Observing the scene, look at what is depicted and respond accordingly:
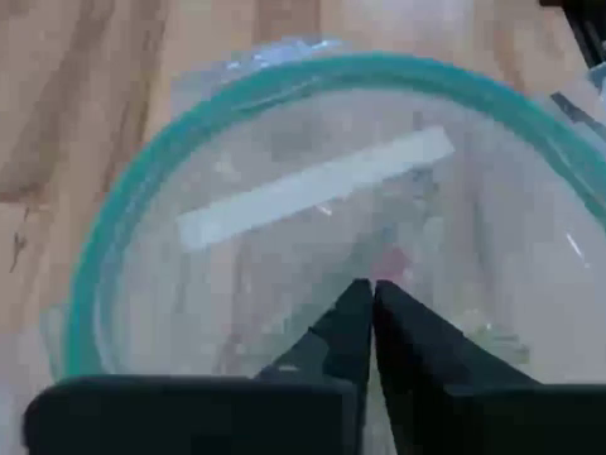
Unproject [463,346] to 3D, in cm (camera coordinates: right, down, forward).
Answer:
(2.7, 2.0, 6.6)

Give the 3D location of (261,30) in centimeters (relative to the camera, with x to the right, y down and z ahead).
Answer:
(-2.7, -13.3, 28.0)

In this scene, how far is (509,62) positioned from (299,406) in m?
0.293

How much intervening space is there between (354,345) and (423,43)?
9.91 inches

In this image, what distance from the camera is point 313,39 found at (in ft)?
0.883

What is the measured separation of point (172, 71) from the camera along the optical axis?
0.263m

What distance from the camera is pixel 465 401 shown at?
49 millimetres

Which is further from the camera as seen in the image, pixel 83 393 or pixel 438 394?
pixel 438 394

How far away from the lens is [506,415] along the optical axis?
0.125 feet

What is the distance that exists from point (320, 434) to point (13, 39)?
0.327m

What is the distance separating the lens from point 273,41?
27.4 centimetres

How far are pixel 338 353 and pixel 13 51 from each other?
301 millimetres

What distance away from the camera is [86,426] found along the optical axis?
0.124 feet

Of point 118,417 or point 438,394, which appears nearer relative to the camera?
point 118,417

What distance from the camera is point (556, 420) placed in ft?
0.107

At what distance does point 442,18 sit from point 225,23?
5.88 inches

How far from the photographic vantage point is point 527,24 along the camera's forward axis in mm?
280

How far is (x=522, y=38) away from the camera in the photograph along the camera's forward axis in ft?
0.894

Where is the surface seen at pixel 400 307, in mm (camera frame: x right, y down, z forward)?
(21, 17, 85)

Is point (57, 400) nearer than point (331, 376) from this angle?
Yes
